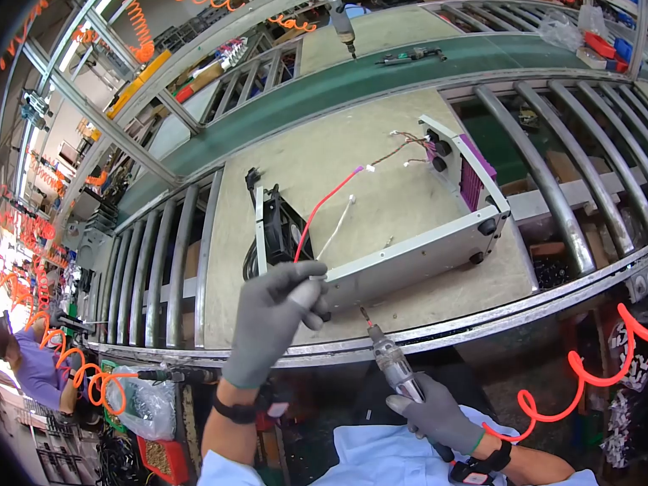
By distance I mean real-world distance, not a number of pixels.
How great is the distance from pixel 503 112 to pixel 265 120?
0.815 m

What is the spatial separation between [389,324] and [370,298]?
0.180 feet

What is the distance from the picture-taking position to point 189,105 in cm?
137.7

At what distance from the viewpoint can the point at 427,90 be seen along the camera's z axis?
1.974 ft

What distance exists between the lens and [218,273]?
61.7cm

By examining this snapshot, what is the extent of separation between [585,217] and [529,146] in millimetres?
660

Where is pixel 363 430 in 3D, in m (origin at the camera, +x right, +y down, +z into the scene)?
(0.067, 0.371, 0.414)

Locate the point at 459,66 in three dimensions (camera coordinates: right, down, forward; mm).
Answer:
(416, -574, 610)

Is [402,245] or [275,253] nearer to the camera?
[402,245]

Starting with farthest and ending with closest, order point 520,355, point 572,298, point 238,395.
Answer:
1. point 520,355
2. point 572,298
3. point 238,395

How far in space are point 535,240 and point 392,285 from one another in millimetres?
790

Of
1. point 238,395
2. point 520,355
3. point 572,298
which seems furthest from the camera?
point 520,355

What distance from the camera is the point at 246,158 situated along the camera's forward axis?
0.771 metres

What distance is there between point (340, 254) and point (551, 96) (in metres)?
1.978

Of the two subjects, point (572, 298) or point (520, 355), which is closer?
point (572, 298)

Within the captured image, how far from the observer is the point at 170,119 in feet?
4.877

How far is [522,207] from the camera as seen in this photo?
0.579 m

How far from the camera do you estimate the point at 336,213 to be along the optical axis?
1.802 feet

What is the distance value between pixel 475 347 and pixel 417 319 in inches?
30.72

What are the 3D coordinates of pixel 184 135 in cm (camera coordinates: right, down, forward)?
(-74.8, -55.6, 114.7)

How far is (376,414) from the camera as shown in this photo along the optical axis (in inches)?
17.05

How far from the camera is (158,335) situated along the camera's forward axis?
71.9cm
